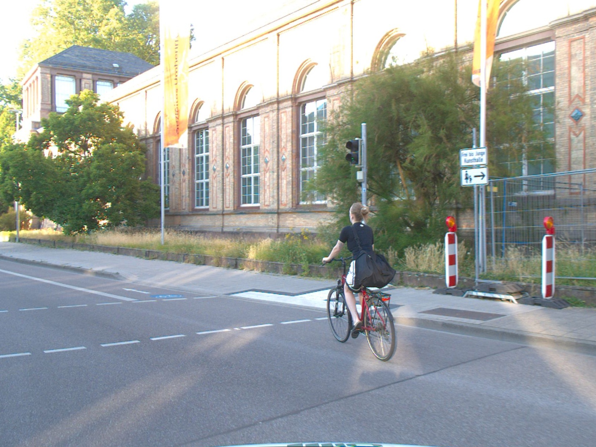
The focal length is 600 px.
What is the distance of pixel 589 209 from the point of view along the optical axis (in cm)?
1569

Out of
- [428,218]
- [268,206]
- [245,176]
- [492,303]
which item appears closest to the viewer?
[492,303]

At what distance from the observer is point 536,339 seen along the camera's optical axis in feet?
26.1

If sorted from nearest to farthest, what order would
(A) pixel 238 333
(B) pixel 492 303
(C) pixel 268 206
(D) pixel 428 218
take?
(A) pixel 238 333 → (B) pixel 492 303 → (D) pixel 428 218 → (C) pixel 268 206

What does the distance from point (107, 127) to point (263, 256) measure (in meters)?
21.7

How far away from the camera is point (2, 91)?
78259 millimetres

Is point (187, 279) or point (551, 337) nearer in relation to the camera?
point (551, 337)

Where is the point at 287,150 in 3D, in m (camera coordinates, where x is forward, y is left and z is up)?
(26.47, 0.46, 3.07)

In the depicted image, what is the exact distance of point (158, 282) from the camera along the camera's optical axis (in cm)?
1642

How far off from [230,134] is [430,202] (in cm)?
1670

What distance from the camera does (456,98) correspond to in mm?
13841

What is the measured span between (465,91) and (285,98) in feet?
46.0

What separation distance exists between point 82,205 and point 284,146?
1272 centimetres

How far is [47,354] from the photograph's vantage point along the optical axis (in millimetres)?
7214

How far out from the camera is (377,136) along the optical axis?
1437 centimetres

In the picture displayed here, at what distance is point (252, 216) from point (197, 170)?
275 inches

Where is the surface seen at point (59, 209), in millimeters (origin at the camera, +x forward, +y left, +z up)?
(32651, 12893, 738)

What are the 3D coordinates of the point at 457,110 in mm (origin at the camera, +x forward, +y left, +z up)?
(13163, -3498, 2363)

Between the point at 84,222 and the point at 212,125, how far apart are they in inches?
330

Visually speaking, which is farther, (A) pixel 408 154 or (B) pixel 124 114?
(B) pixel 124 114

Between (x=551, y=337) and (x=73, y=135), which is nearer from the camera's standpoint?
(x=551, y=337)

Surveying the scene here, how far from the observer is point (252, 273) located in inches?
674

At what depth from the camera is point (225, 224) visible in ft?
101
